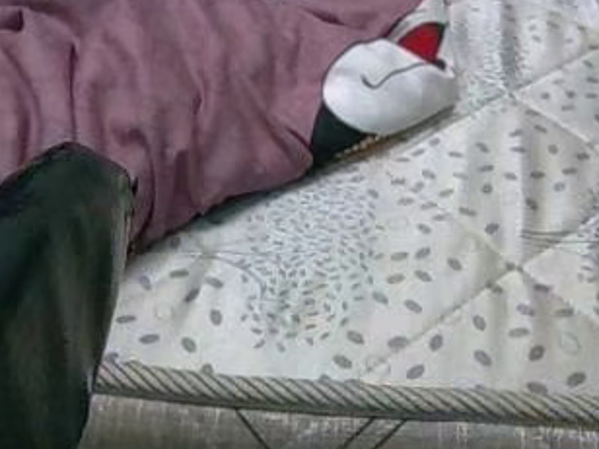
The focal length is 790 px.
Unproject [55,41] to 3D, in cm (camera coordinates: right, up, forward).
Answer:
(-11.0, 8.3, 35.7)

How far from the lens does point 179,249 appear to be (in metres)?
0.370

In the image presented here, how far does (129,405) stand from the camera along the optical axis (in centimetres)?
32.0

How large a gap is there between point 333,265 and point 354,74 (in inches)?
4.26

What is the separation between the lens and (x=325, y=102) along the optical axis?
0.401m

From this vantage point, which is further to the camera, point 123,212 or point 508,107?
point 508,107

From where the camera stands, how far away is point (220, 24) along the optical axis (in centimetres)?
39.6

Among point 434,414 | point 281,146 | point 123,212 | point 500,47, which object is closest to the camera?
point 123,212

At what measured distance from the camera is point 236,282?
35.5 cm

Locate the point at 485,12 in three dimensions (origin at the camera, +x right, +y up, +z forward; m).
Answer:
(0.125, 0.142, 0.516)

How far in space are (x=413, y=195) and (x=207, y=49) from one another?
0.124 m

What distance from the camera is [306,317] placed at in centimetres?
34.1

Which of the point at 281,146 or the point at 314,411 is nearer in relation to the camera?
the point at 314,411

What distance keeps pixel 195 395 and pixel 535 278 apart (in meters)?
0.155

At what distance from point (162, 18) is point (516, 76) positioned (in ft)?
0.701

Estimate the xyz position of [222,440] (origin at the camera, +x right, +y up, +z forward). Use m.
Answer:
(-0.029, -0.083, 0.317)

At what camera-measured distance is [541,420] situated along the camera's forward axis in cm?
30.6

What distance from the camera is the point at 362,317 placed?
34.0 cm

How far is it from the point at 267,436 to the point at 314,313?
5.5cm

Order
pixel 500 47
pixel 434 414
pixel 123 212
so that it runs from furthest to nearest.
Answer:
pixel 500 47 → pixel 434 414 → pixel 123 212

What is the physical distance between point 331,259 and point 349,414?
77 millimetres

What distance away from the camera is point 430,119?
1.434 feet
